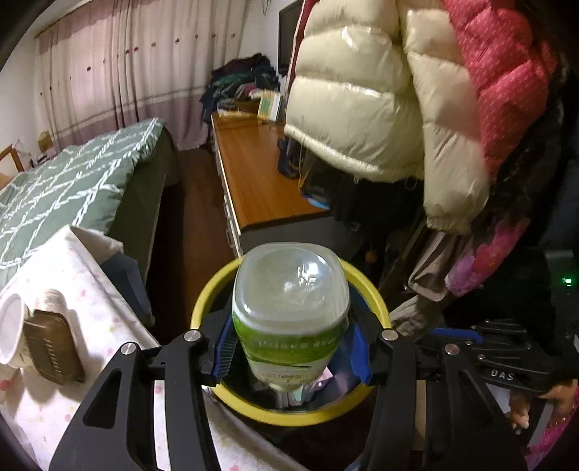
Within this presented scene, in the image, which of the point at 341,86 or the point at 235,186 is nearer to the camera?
the point at 341,86

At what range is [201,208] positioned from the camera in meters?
1.580

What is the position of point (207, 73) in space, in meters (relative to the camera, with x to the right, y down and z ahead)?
(-0.908, -1.886, 1.890)

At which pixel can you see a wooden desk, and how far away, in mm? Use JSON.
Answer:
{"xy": [261, 174], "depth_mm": 743}

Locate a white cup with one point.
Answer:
(11, 326)

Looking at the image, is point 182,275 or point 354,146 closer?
point 354,146

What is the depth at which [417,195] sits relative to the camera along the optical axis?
37.0 centimetres

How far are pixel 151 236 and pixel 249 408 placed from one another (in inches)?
39.94

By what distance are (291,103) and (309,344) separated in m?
0.431

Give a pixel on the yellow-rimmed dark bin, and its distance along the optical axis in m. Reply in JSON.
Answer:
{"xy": [290, 417], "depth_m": 0.155}

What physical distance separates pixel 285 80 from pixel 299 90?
4.509 ft

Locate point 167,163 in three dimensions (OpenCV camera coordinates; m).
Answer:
(-0.926, -0.582, 1.469)

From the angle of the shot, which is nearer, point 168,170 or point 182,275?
point 182,275

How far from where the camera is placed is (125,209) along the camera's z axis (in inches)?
27.38

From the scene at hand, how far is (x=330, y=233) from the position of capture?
66.1 cm

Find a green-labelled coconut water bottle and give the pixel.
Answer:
(290, 290)

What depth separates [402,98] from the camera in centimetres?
20.1

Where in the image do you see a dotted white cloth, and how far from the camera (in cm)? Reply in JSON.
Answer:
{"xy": [109, 326], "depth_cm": 15.3}

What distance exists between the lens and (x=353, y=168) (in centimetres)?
29.8

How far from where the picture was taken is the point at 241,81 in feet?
5.081

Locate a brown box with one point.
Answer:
(51, 348)

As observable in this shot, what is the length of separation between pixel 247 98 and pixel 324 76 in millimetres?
1497

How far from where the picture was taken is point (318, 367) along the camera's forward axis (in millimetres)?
101
